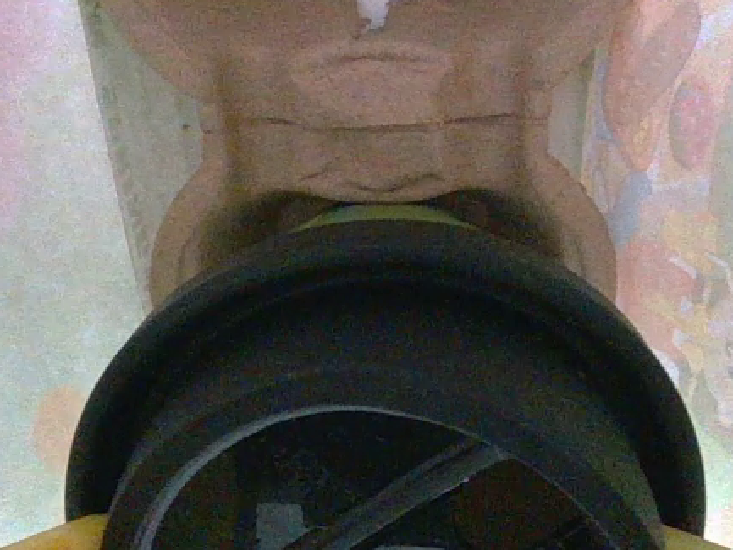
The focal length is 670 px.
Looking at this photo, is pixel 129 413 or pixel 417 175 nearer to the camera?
pixel 129 413

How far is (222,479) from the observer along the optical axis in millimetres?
77

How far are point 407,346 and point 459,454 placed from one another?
0.046 feet

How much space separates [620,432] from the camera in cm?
8.8

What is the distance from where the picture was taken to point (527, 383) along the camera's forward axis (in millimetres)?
76

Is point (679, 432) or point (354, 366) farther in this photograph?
point (679, 432)

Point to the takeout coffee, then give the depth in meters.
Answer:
[386,474], 0.078 meters

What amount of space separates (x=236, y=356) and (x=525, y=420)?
1.34 inches

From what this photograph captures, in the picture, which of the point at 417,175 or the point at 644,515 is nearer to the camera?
the point at 644,515

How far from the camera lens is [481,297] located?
0.09m

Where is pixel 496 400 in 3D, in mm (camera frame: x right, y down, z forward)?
(14, 13, 70)

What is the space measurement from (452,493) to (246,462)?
2.5 centimetres

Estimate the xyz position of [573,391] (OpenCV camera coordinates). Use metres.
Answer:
(0.026, 0.014, 0.081)

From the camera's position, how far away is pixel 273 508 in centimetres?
7.9

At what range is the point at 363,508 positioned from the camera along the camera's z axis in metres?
0.08

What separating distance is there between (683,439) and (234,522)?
0.06 metres

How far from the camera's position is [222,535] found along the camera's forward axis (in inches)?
3.13

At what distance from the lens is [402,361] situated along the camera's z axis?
2.82 inches

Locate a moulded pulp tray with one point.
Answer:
(369,83)
